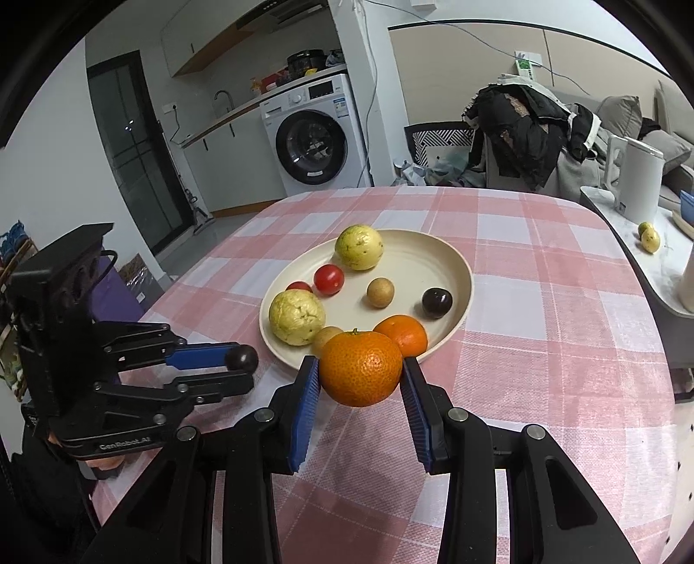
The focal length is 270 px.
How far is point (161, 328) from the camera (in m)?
0.171
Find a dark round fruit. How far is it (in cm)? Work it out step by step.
Location: (437, 300)
Edges: (437, 287), (437, 318)
Apparent size = 318 − 287 = 31 px
True size ≈ 2.4 cm
Depth = focal length × true size / apparent size = 270 × 2.4 / 31 = 20.9 cm
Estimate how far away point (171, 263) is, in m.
1.954
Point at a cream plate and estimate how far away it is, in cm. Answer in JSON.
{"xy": [417, 261], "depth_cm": 27.3}
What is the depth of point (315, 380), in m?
0.101
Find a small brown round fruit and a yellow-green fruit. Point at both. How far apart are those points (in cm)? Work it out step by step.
Small brown round fruit: pixel (381, 290), depth ≈ 22.5 cm
Yellow-green fruit: pixel (297, 314), depth ≈ 19.8 cm
Offset across the image ≈ 6.8 cm
Depth offset = 22.5 − 19.8 = 2.7 cm
Total distance = √(offset across the image² + depth offset²) = √(6.8² + 2.7²) = 7.3 cm
